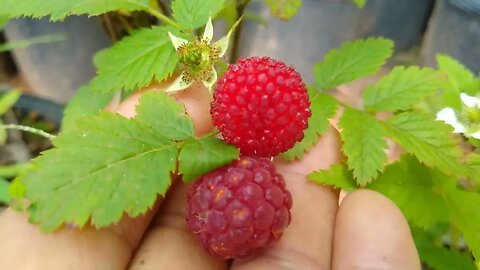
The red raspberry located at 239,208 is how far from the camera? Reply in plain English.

Looking through the camera, the red raspberry located at 239,208 is about 192 mm away.

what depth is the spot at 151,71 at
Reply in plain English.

The estimated depth of the spot at 151,71 from the camera is 215 mm.

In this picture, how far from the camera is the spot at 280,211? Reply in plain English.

The camera sees the spot at 280,211 at a depth of 197 mm.

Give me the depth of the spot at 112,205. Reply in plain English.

The distance from the camera to the spot at 112,205 is 193 mm.

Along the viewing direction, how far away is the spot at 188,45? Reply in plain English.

The camera is separated from the spot at 188,45 by 213 mm.

